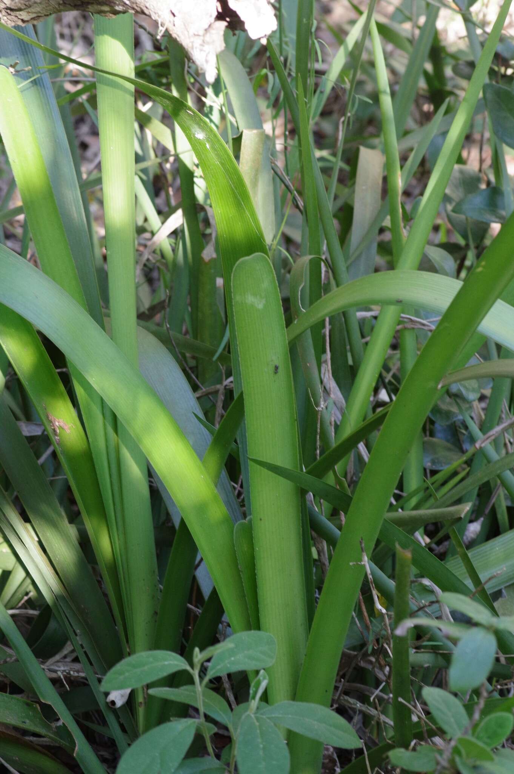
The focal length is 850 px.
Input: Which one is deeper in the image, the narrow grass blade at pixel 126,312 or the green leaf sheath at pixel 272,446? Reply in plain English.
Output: Depth comparison of the green leaf sheath at pixel 272,446 and the narrow grass blade at pixel 126,312: the farther is the narrow grass blade.
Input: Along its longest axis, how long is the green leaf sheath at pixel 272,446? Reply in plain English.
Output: Lengthwise, the green leaf sheath at pixel 272,446 comes in at around 11.2 inches.
